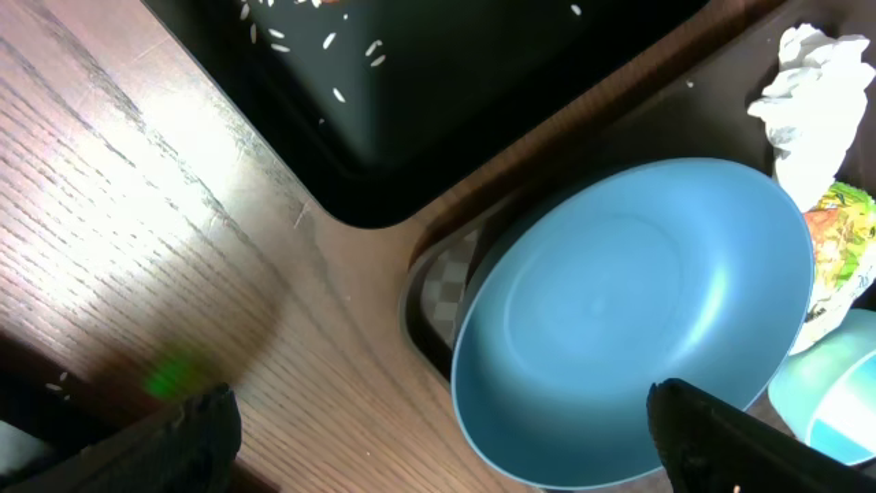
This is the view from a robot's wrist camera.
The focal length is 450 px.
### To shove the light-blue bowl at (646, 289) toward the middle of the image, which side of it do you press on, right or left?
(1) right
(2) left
(1)

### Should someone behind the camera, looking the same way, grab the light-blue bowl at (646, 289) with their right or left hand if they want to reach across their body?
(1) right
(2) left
(2)

